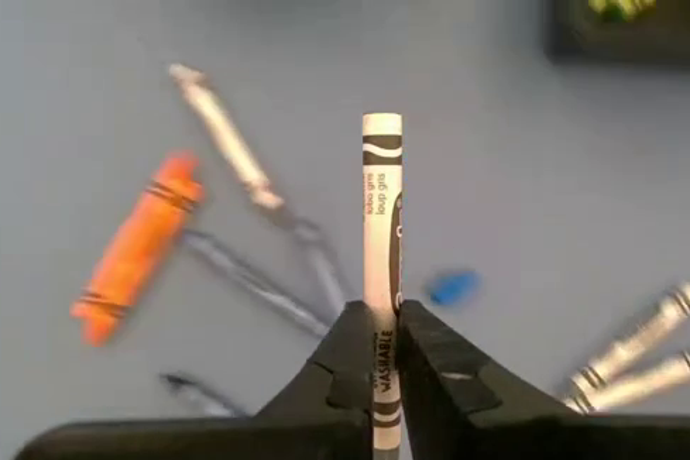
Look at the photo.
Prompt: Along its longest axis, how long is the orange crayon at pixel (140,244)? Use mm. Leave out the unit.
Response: 97

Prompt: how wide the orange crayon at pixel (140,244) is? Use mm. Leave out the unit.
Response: 22

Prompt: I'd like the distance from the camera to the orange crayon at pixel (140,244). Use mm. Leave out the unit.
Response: 216

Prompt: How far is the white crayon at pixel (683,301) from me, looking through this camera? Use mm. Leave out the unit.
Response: 230

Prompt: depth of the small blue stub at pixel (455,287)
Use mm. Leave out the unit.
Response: 222

